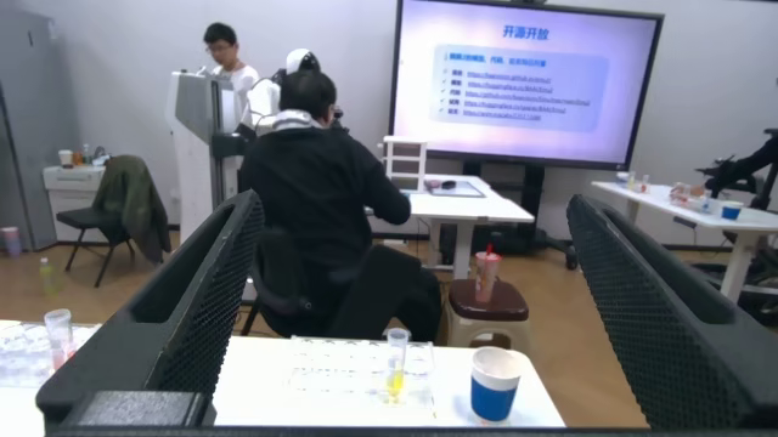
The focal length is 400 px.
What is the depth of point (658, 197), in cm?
246.1
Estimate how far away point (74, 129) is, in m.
3.280
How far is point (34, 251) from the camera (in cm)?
296.4
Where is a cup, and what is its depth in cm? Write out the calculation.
Location: (495, 378)
Endpoints: (472, 383), (517, 385)
Size in pixels = sqrt((517 - 472)^2 + (385 - 383)^2) = 45 px
Actual size: about 6.3 cm
Depth = focal length * actual size / size in pixels = 400 * 6.3 / 45 = 56.0 cm
